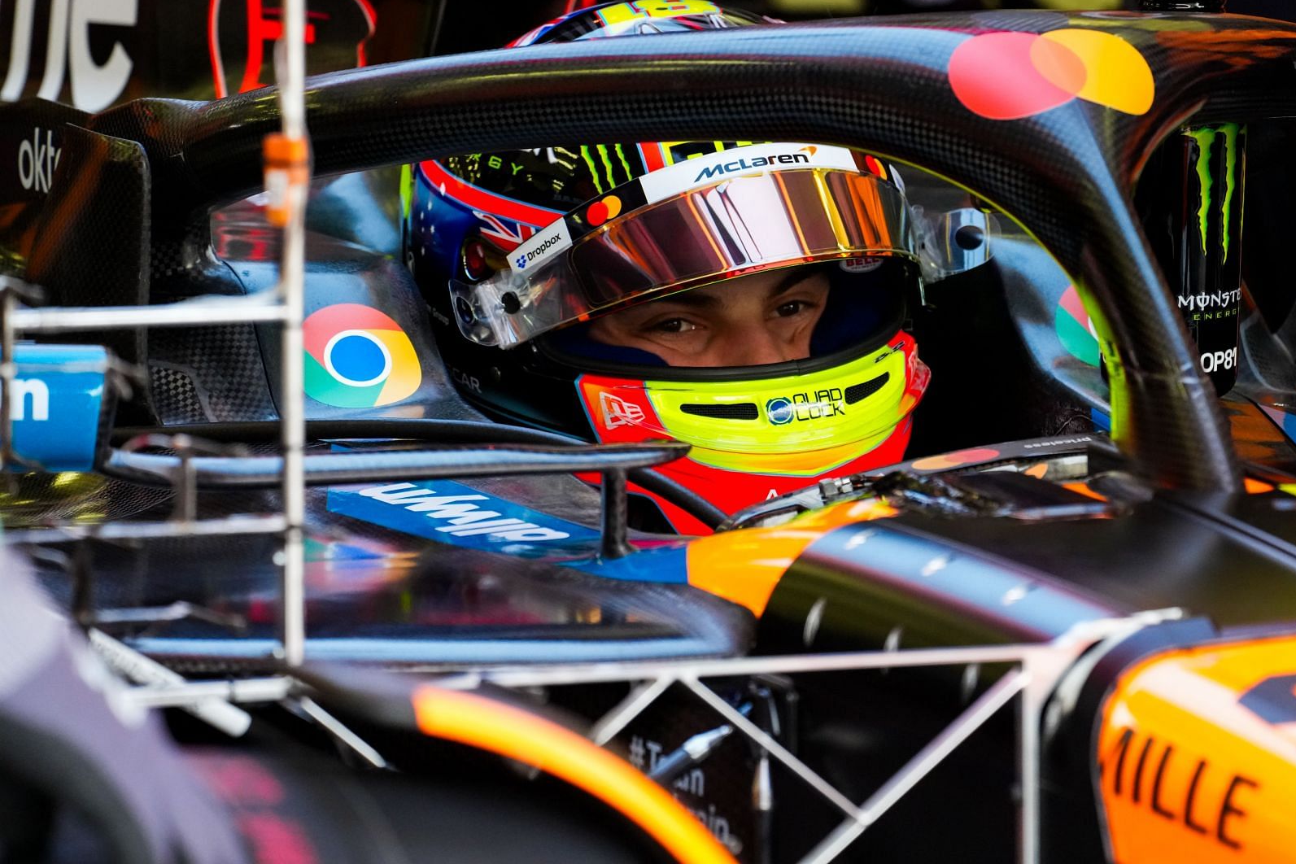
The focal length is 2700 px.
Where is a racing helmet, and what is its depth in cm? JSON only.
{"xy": [670, 243], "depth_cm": 145.6}
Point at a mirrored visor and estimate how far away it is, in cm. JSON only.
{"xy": [687, 247], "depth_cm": 145.6}
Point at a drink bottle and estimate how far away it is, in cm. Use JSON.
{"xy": [1197, 152], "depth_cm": 142.6}
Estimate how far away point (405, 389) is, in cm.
150.6
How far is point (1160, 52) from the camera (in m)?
1.240
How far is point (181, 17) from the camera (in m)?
1.788
